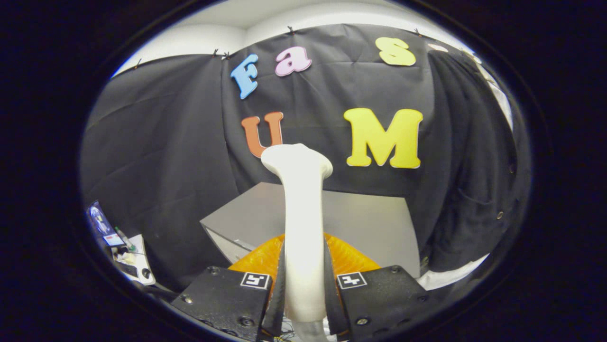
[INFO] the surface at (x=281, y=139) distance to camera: 32 in
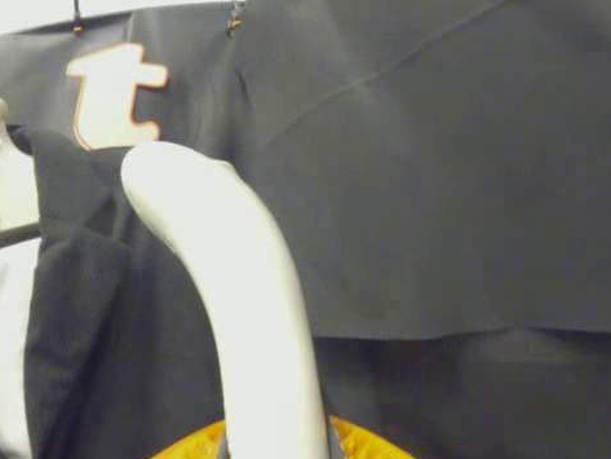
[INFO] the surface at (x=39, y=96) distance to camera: 26 in
